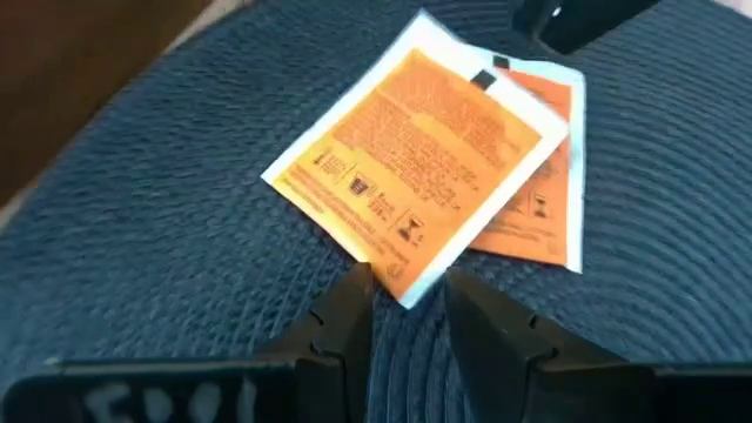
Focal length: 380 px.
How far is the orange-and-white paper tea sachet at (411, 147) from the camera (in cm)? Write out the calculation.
Actual span ≈ 6.6 cm
Opposite edges: (349, 91), (490, 218)
Apparent span = √((490 − 349)² + (218 − 91)²) = 190 px
Distance from the camera = focal length × actual span ÷ apparent span = 380 × 6.6 ÷ 190 = 13.2 cm
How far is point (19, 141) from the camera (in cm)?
11.0
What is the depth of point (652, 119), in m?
0.146
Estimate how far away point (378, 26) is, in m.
0.149
